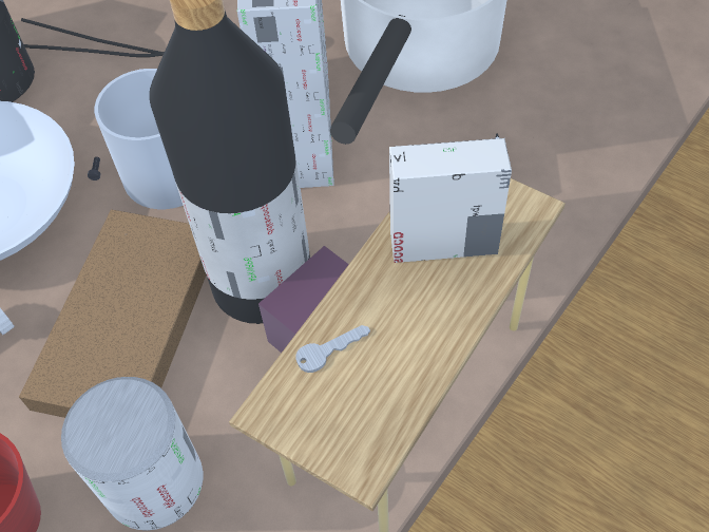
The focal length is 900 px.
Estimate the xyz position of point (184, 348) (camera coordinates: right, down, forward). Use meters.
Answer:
(-0.141, 0.069, 0.750)

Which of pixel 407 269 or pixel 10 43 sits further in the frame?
pixel 10 43

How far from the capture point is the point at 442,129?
34.35 inches

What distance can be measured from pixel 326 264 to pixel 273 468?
0.535 ft

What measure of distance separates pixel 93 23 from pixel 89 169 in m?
0.204

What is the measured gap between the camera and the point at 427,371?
0.562m

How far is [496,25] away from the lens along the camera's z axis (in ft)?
2.868

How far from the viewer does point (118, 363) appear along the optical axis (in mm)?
715

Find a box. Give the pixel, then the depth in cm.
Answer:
[302,74], 71.8 cm

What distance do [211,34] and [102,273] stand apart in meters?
0.298

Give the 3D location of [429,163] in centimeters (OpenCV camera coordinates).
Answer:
(4.5, -6.2, 53.8)

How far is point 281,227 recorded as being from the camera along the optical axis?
0.666 meters

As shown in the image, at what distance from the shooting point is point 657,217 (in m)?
1.649

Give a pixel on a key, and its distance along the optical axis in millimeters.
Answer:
(323, 350), 569 millimeters

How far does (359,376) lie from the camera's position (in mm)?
562

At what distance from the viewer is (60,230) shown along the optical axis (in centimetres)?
82.3

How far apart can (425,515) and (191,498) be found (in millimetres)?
763

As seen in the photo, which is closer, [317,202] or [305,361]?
[305,361]

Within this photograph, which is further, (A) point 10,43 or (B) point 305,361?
(A) point 10,43
